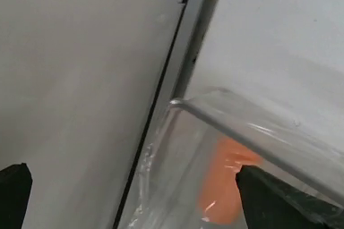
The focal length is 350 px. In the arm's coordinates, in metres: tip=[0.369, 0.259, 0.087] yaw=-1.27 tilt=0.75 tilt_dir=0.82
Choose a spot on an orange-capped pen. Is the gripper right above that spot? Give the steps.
Orange-capped pen: at (221, 182)
Going straight down, the gripper lands at: (186, 133)
Error right in the picture ≈ 0.023 m
Error up in the picture ≈ -0.028 m
Picture right, in the arm's axes = (cos(yaw), sin(yaw)) = (cos(-1.27), sin(-1.27)) = (0.296, -0.955)
Picture up, in the arm's axes = (-sin(yaw), cos(yaw)) = (0.955, 0.296)
Move = error right × picture right + error up × picture up = 0.023 × (0.296, -0.955) + (-0.028) × (0.955, 0.296) = (-0.020, -0.030) m
Target = tip + move = (0.369, 0.259) + (-0.020, -0.030) = (0.349, 0.229) m
Length of the move = √((-0.020)² + (-0.030)²) = 0.036 m
Lined up (within 0.02 m)? 0.036 ≥ 0.02, so no
